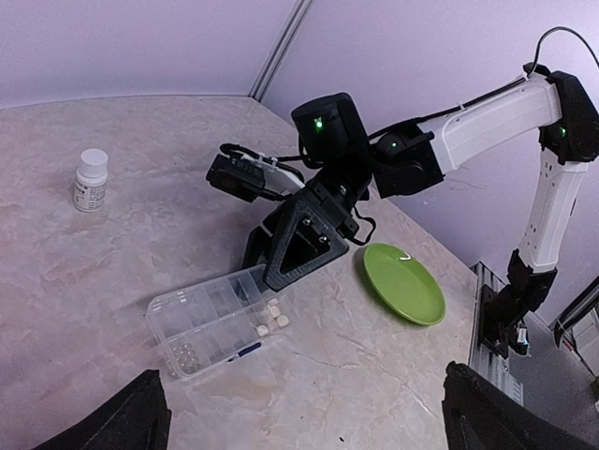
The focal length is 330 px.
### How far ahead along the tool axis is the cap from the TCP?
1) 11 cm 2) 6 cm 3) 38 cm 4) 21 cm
4

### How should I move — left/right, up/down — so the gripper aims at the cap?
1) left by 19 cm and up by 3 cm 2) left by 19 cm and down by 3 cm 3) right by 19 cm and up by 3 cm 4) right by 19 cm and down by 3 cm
1

